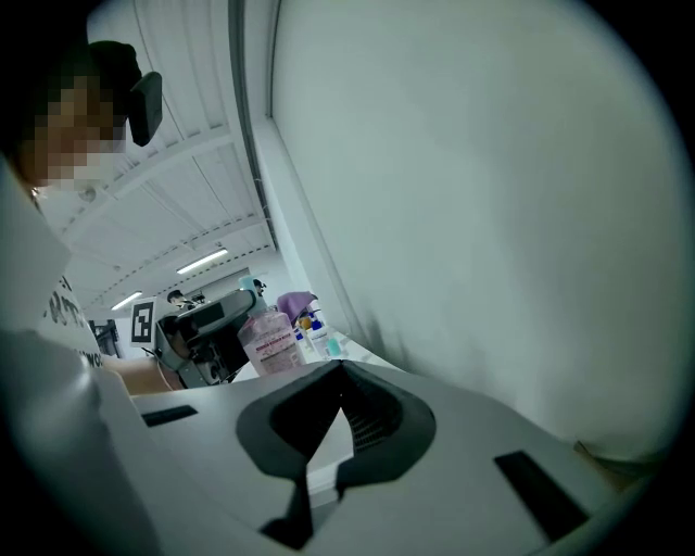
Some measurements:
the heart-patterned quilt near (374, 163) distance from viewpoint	Not found.
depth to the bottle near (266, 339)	17.5 centimeters.
